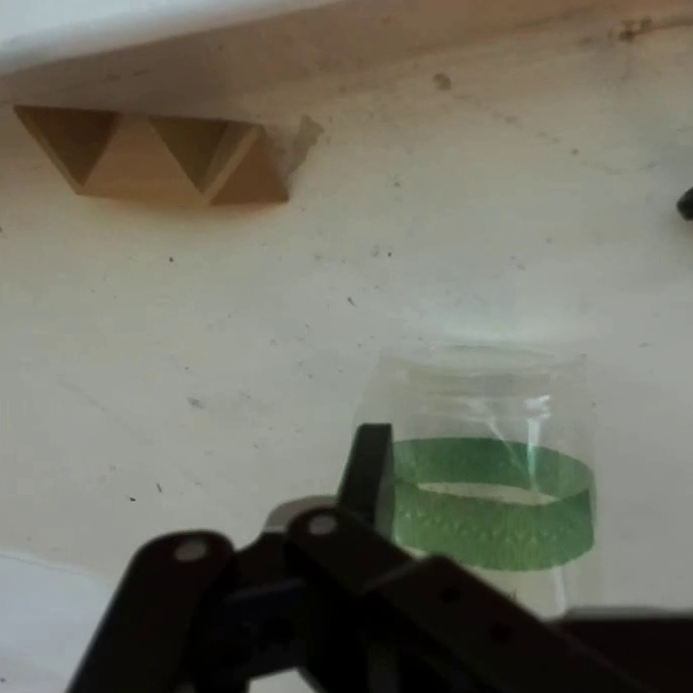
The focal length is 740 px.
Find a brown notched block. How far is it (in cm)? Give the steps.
Location: (163, 159)
Edges: (43, 149), (277, 168)
Size in the image = sqrt((277 - 43)**2 + (168 - 149)**2) = 235 px
Physical size ~ 5.8 cm
Depth = focal length * physical size / size in the image = 740 * 5.8 / 235 = 18.3 cm
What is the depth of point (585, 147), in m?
0.20
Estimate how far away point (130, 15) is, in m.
0.13
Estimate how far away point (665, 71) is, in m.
0.19
